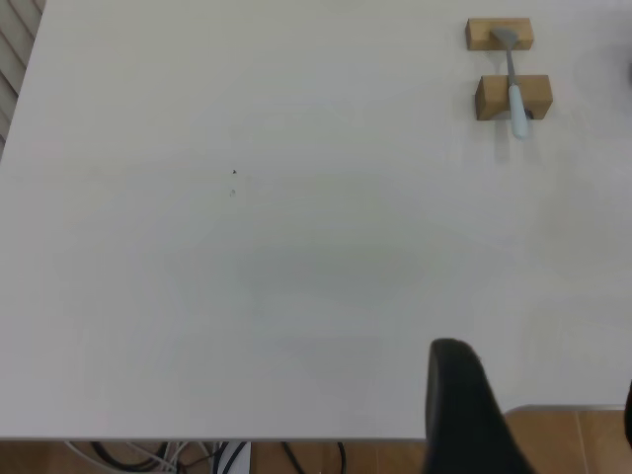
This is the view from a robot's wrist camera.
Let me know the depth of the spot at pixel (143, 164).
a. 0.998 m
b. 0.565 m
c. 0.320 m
b.
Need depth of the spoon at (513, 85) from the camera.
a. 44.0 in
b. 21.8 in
b.
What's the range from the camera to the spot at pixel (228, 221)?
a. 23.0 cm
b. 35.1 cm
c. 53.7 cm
c.
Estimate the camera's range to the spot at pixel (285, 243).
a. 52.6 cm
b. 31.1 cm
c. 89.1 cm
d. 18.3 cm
a.
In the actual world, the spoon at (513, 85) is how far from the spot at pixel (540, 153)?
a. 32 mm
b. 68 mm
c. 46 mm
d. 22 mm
b.
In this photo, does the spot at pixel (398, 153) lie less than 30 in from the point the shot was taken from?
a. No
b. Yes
b.
